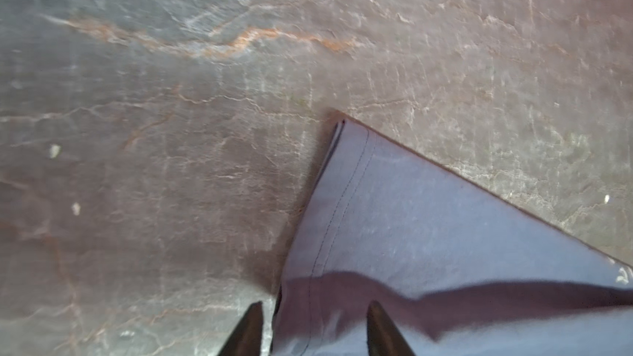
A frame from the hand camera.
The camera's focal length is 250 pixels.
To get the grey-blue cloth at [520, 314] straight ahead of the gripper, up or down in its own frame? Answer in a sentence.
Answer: Move down.
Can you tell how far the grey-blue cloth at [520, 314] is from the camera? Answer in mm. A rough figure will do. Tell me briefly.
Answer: Close to 185 mm.
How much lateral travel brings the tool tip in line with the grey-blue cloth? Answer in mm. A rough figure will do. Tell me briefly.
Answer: Something like 155 mm to the right.
